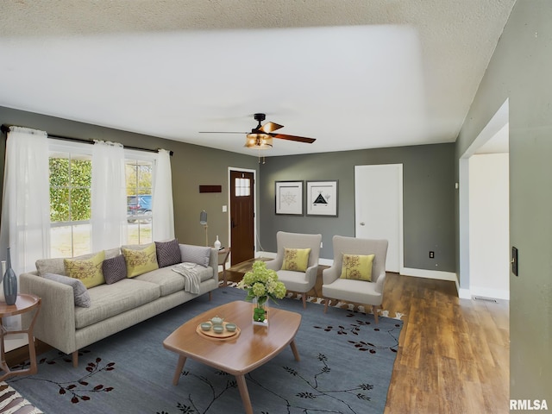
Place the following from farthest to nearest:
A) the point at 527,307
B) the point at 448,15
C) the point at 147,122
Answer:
the point at 147,122, the point at 448,15, the point at 527,307

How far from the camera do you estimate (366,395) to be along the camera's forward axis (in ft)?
7.47

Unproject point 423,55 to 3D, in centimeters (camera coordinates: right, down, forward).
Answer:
(98, -101, 197)

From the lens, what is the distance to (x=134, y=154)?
14.4ft

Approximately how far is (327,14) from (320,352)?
110 inches

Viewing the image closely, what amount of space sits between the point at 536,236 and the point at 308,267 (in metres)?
3.29

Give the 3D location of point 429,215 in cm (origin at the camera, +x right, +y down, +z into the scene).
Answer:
(285, 15, 545)

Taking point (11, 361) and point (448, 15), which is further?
point (11, 361)

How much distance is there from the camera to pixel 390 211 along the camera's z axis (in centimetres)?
581

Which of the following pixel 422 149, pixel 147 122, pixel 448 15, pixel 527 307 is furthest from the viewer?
pixel 422 149

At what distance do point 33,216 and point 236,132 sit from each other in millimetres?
2588

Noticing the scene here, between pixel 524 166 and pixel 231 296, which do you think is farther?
pixel 231 296

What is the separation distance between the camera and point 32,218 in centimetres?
321

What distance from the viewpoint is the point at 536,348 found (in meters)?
1.18

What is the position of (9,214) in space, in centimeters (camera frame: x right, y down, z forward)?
(-277, 8, 305)

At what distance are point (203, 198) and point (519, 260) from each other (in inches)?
193

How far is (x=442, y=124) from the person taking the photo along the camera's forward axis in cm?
388

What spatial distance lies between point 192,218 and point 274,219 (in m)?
2.30

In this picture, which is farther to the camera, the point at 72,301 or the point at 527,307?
the point at 72,301

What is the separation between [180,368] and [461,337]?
9.44 feet

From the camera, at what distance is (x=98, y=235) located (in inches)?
153

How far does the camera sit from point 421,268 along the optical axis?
5.54 metres

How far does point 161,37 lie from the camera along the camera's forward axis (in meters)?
1.74
